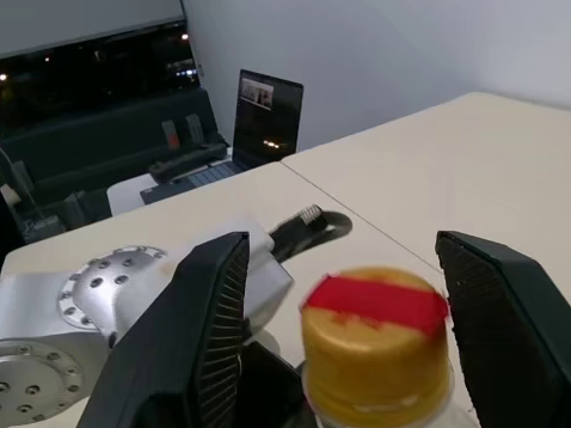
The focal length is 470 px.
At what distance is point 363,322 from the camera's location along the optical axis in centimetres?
8.2

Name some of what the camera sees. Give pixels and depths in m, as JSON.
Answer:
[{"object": "yellow-orange cap", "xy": [374, 340], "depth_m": 0.079}]

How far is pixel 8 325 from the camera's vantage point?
198 mm

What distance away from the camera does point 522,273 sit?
7.4 cm

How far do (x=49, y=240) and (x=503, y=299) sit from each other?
27.96 inches

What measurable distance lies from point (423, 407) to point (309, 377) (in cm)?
2.0

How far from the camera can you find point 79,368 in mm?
208

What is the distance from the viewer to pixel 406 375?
3.09 inches

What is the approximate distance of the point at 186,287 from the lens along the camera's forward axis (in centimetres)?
7.5

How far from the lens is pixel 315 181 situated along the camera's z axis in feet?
2.052

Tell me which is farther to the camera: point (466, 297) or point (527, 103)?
point (527, 103)

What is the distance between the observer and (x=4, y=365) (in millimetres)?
197

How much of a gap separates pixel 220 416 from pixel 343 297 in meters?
0.031

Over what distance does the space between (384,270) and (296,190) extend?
516 mm

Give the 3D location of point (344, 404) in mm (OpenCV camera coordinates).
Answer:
(10, 33, 81)

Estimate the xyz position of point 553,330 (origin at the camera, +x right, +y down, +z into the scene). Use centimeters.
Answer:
(3.6, 1.6, 6.3)

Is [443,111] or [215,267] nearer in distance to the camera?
[215,267]
